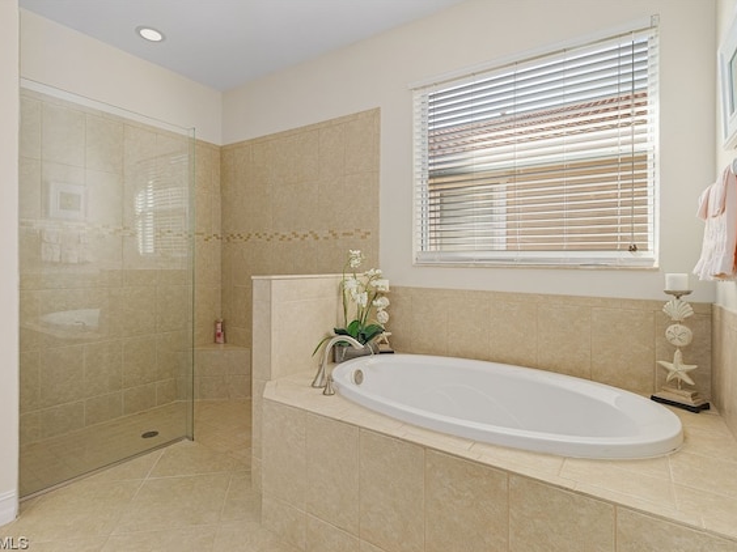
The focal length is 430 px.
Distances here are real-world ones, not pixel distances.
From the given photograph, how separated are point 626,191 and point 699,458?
1192 mm

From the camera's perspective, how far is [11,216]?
1776 mm

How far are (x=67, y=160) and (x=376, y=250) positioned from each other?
1.74 m

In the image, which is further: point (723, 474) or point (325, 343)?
point (325, 343)

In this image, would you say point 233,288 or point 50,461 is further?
point 233,288

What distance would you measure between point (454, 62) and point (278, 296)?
1657 millimetres

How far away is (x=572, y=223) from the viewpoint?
213 centimetres

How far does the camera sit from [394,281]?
2662mm

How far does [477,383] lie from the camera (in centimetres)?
216

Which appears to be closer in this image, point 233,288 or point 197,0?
point 197,0

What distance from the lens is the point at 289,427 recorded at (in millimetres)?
1692

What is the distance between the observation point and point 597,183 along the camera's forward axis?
2.07 metres

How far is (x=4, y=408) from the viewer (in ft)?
5.79

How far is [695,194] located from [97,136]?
2.91 m

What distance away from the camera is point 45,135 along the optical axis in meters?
2.05

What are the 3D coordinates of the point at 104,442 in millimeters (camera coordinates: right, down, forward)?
(-1444, 910, 2303)

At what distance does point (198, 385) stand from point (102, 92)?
2.21 m

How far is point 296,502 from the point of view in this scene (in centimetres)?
166

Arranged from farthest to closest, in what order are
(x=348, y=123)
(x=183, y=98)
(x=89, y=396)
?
(x=183, y=98)
(x=348, y=123)
(x=89, y=396)

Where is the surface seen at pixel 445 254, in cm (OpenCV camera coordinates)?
(45, -13, 252)

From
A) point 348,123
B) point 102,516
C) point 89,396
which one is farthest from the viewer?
point 348,123

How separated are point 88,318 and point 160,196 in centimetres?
80

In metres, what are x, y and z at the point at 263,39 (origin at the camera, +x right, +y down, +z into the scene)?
(-0.69, -1.56, 2.80)
